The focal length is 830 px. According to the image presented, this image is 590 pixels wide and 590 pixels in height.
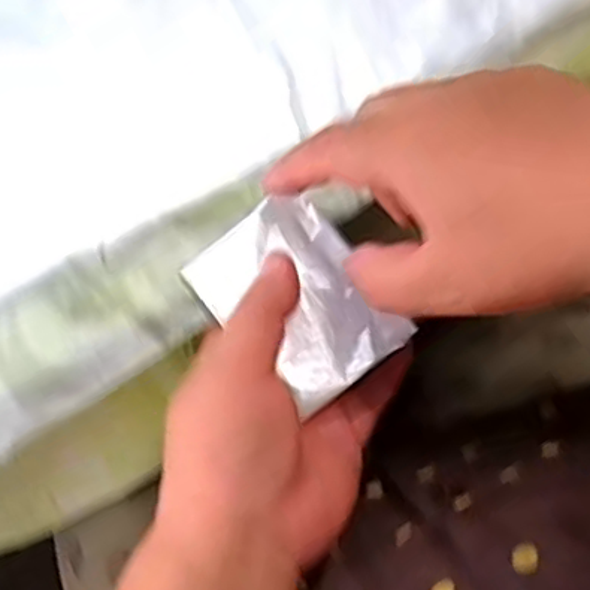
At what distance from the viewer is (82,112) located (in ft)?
1.30

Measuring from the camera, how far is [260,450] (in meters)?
0.32

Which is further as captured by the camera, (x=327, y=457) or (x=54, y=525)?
(x=54, y=525)

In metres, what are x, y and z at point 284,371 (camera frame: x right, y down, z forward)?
(-0.004, 0.033, 0.354)

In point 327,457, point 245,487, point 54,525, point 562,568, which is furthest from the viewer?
point 54,525

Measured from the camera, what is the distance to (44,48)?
40.6 cm

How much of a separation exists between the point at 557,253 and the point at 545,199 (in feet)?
0.06

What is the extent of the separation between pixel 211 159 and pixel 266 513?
16.5 centimetres

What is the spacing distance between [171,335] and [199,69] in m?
0.13

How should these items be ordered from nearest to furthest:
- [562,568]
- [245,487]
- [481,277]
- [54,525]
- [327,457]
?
[562,568] < [481,277] < [245,487] < [327,457] < [54,525]

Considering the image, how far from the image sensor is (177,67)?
1.317ft

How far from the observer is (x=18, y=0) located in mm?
411

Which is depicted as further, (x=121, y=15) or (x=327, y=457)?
(x=121, y=15)

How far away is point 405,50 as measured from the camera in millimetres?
391

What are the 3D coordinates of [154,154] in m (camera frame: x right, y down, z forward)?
(-0.065, -0.065, 0.390)

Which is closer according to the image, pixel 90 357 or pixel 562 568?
pixel 562 568

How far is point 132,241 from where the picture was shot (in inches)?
14.70

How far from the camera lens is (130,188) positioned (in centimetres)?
38.4

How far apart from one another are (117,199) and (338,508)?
0.557 feet

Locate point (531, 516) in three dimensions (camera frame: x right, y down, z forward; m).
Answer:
(0.079, 0.074, 0.273)

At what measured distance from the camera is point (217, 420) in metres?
0.31

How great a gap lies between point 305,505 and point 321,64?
0.20 m

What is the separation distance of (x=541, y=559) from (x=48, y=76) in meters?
0.31
